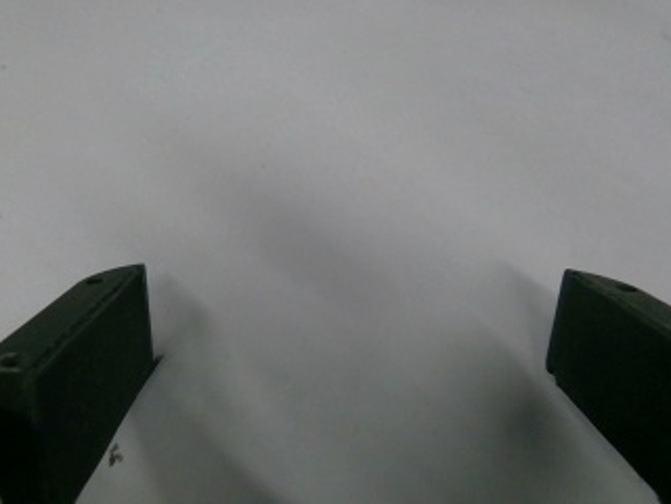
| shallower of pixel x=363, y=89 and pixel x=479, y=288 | Pixel x=479, y=288 |
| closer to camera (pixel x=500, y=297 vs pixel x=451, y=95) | Pixel x=500, y=297 |
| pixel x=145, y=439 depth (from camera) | 3.7 inches |
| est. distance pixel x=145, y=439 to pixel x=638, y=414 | 3.6 inches |
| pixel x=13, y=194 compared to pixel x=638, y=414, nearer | Pixel x=638, y=414 |
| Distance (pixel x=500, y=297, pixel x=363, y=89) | 2.9 inches |
